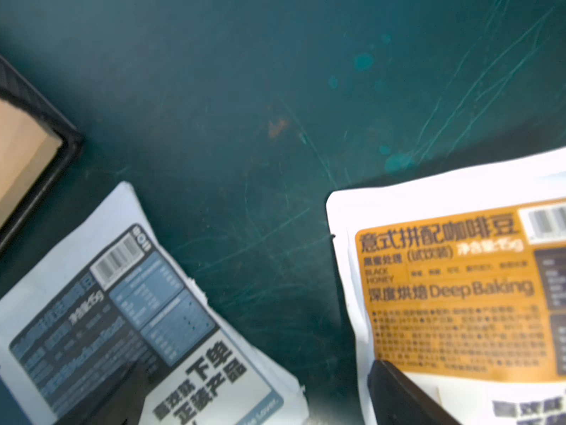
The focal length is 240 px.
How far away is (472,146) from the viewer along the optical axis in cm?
10.7

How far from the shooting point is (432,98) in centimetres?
10.8

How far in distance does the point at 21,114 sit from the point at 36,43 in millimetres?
43

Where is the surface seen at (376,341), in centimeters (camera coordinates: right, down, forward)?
(3.7, 4.9, 9.9)

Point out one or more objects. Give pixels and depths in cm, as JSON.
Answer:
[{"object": "grey-blue pouch", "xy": [127, 316], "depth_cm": 9.2}]

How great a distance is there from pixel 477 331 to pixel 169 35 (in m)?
0.173

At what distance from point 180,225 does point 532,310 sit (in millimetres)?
139

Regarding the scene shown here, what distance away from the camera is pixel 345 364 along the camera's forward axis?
0.101m

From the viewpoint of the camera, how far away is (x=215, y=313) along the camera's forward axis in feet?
0.320

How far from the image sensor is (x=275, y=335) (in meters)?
0.100

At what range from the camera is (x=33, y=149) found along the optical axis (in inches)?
3.48

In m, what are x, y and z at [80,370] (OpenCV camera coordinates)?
(-0.087, 0.063, 0.090)

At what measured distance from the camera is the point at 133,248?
0.096 m

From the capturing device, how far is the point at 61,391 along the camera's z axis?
0.090m

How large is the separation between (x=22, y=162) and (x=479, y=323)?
0.627 ft
